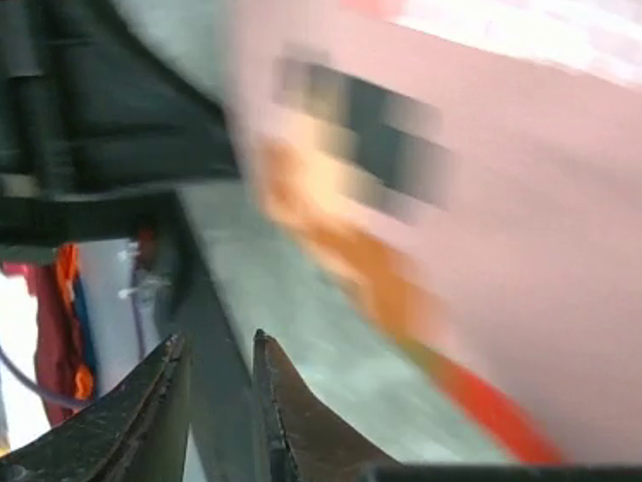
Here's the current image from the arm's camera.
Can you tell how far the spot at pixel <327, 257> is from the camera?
roughly 20 cm
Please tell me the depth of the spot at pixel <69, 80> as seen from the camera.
roughly 25 cm
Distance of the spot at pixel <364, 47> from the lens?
roughly 17 cm
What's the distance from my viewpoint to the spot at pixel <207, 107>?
roughly 27 cm
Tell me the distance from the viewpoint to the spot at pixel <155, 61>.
roughly 26 cm
